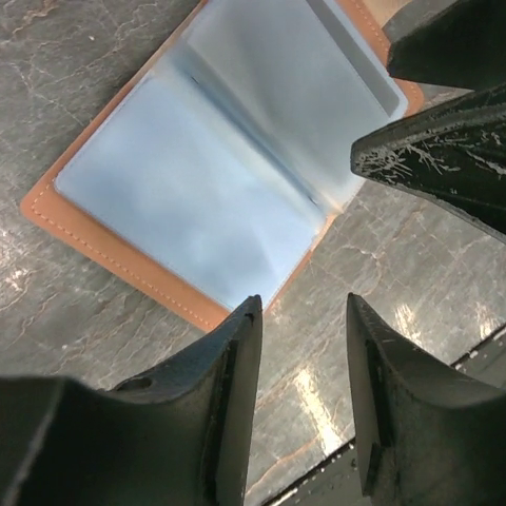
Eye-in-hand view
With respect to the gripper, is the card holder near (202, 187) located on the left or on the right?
left
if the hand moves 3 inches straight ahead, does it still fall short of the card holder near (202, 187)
no
